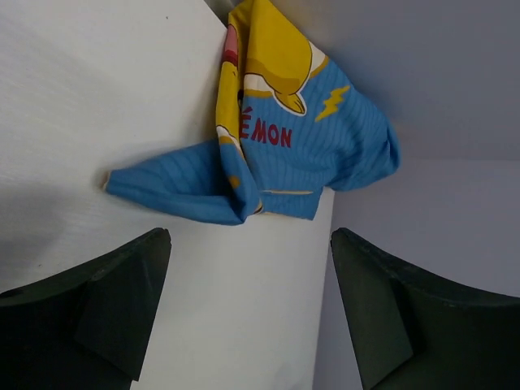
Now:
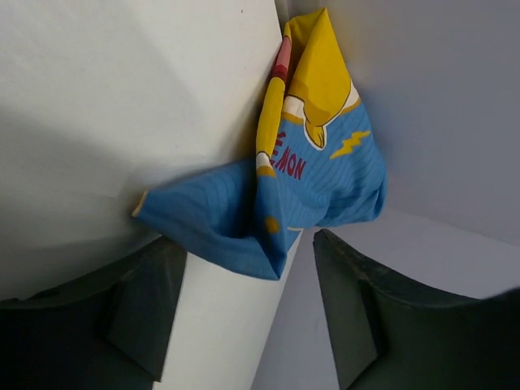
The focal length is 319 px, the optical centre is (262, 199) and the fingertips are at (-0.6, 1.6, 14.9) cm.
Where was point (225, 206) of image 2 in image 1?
[194, 176]
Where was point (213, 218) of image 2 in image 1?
[180, 186]
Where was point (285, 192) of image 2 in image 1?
[268, 159]
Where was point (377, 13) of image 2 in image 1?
out of view
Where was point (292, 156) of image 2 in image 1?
[272, 127]
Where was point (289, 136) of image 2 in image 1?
[257, 109]
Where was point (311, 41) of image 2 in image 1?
[253, 21]
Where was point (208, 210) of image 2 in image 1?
[171, 179]
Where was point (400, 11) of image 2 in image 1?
out of view
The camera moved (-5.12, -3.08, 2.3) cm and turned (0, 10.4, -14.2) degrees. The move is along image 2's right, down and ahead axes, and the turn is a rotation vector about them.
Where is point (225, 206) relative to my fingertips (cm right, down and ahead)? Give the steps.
Same point in image 1: (194, 176)
Lens distortion: small
Corrected for the turn = (194, 176) rotated by (0, -10.4, 14.2) degrees = (139, 150)
Parallax in x = 139 - 225 = -86 px
Pixels from centre = 139 - 262 = -123 px
Depth = (focal length * move right - pixels from centre * move ahead) / parallax = (319 * (-5.12) - (-123) * 2.3) / (-86) = (-1633.28 - (-282.9)) / (-86) = -1350.38 / (-86) = 15.7 cm
Right of the camera = (x - centre x) * depth / focal length = (225 - 262) * 15.7 / 319 = -1.8 cm
Down from the camera = (y - centre y) * depth / focal length = (206 - 199) * 15.7 / 319 = 0.3 cm
From the fingertips = (right, down, depth) - fingertips = (-1.8, 0.3, 15.7) - (-0.6, 1.6, 14.9) = (-1.2, -1.3, 0.8) cm
Between the fingers? maybe
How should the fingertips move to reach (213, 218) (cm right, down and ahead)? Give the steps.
Same point in image 1: (180, 186)
Lens distortion: small
Corrected for the turn = (180, 186) rotated by (0, -10.4, 14.2) degrees = (121, 157)
Parallax in x = 121 - 213 = -92 px
Pixels from centre = 121 - 262 = -141 px
Depth = (focal length * move right - pixels from centre * move ahead) / parallax = (319 * (-5.12) - (-141) * 2.3) / (-92) = (-1633.28 - (-324.3)) / (-92) = -1308.98 / (-92) = 14.2 cm
Right of the camera = (x - centre x) * depth / focal length = (213 - 262) * 14.2 / 319 = -2.2 cm
Down from the camera = (y - centre y) * depth / focal length = (218 - 199) * 14.2 / 319 = 0.8 cm
From the fingertips = (right, down, depth) - fingertips = (-2.2, 0.8, 14.2) - (-0.6, 1.6, 14.9) = (-1.6, -0.8, -0.7) cm
Between the fingers? maybe
